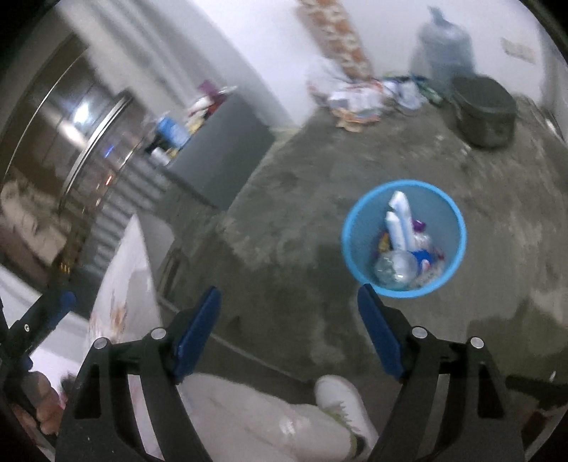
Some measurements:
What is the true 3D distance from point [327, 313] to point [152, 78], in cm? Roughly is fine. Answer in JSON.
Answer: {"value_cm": 150}
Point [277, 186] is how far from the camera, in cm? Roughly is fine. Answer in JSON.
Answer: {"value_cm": 102}
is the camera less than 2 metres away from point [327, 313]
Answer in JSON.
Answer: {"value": true}
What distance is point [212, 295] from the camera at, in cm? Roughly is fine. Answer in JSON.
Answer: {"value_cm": 11}
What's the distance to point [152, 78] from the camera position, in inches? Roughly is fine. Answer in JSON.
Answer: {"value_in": 33}
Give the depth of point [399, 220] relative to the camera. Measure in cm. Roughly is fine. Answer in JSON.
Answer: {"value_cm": 42}
